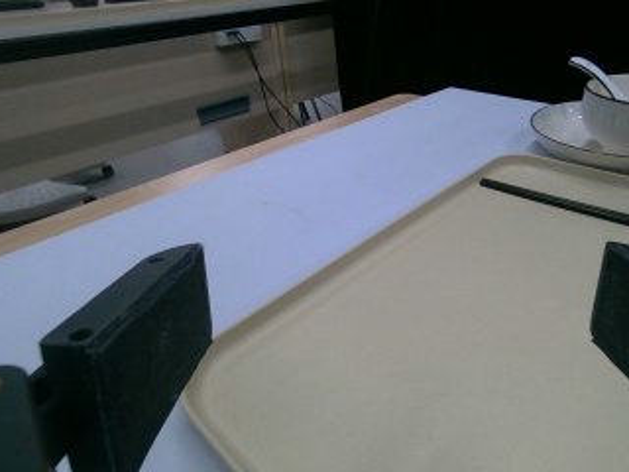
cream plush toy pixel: not in the image
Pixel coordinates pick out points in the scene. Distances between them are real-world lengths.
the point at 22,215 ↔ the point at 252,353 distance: 169.6cm
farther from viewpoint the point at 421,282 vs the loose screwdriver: not in the image
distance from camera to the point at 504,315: 24.3cm
